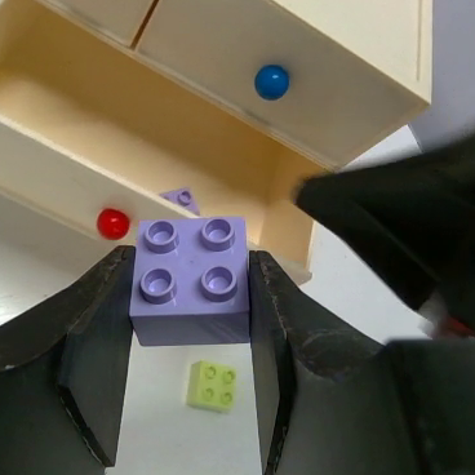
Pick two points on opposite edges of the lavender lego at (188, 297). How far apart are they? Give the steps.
True span ~ 3.5 cm
Endpoints: (187, 218), (190, 343)
Apparent span = sqrt((190 - 187)**2 + (343 - 218)**2) = 125 px
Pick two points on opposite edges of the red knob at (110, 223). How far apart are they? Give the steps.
True span ~ 1.8 cm
Endpoints: (97, 223), (129, 223)
Apparent span = 129 - 97 = 32 px
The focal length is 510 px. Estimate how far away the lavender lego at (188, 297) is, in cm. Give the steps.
Distance from the camera = focal length * true span / apparent span = 510 * 3.5 / 125 = 14.3 cm
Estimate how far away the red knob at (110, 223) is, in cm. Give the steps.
Distance from the camera = focal length * true span / apparent span = 510 * 1.8 / 32 = 28.7 cm
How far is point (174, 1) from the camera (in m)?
0.259
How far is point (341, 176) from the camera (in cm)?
22.9
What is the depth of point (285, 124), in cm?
31.2
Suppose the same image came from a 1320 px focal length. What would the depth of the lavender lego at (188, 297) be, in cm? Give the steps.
Distance from the camera = focal length * true span / apparent span = 1320 * 3.5 / 125 = 37.0 cm
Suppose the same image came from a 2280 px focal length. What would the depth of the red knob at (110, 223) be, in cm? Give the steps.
Distance from the camera = focal length * true span / apparent span = 2280 * 1.8 / 32 = 128.2 cm
